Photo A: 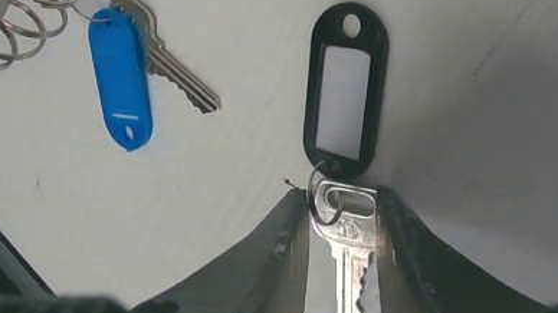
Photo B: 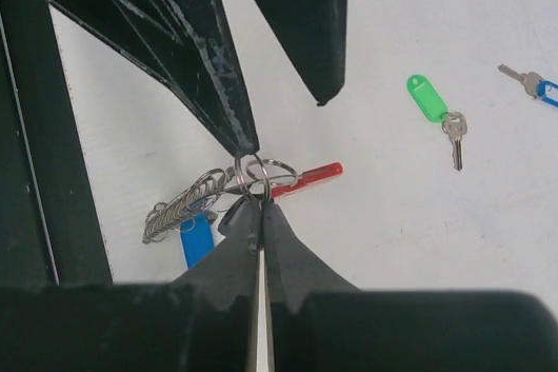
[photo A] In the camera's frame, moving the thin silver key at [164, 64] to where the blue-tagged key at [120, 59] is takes 1.7 centimetres left, 0.2 centimetres up and 0.5 centimetres forward.
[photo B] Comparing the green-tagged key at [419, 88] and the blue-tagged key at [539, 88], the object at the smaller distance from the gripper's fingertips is the green-tagged key.
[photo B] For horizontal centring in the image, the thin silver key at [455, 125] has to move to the left.
